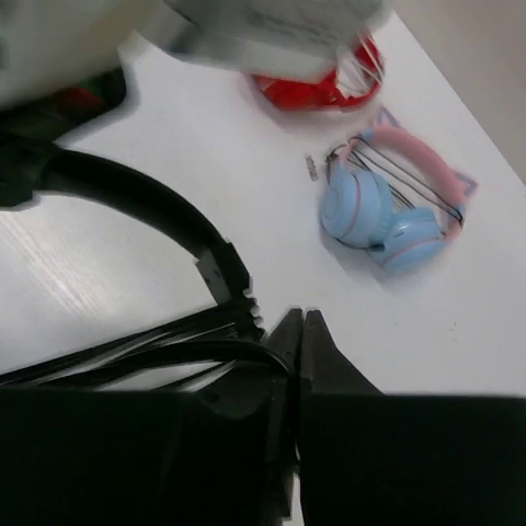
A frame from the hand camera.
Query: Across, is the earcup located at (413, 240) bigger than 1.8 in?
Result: Yes
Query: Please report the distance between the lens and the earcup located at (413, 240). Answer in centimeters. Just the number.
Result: 45.0
